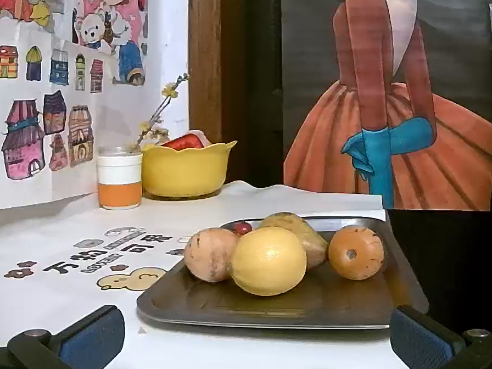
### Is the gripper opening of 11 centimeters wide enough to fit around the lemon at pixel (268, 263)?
yes

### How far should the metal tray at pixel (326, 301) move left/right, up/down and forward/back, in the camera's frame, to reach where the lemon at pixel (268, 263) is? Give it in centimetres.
left: 4 centimeters / up: 3 centimeters / back: 0 centimeters

